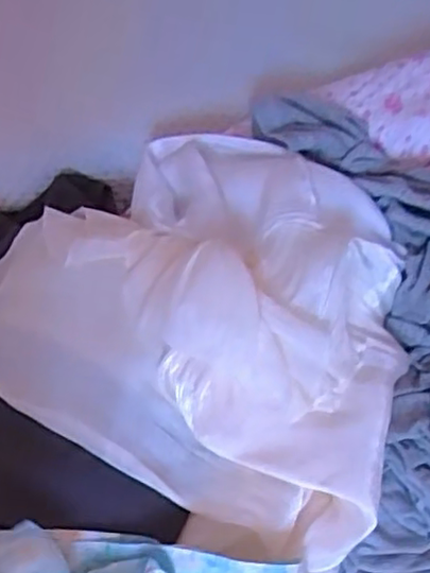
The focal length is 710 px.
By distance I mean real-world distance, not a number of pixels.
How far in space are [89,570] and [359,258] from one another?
33.2cm

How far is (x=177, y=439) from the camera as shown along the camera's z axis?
1.799 ft

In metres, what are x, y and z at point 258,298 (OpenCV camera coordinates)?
(0.033, 0.010, 0.542)

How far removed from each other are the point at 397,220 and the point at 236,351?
0.634ft

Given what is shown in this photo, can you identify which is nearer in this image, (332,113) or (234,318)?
(234,318)

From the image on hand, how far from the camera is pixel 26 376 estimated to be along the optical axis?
0.585 meters

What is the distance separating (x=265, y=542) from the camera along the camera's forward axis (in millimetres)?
510

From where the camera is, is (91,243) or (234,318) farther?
(91,243)

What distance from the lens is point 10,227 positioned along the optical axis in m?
0.707

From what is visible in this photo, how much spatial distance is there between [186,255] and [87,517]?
0.222m

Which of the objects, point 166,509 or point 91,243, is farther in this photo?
point 91,243

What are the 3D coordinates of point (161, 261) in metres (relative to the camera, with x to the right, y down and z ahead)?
(-0.043, -0.019, 0.577)

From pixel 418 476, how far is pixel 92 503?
0.257m

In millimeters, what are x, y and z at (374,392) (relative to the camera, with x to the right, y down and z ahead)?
(126, 84, 553)

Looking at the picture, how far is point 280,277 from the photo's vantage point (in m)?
0.580

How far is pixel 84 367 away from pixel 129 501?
0.373 feet

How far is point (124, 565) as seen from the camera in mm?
504

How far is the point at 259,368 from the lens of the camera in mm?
542

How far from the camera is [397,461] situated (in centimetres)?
54.3

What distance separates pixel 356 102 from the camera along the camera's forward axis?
0.662m

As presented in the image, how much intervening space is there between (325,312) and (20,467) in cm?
27.2
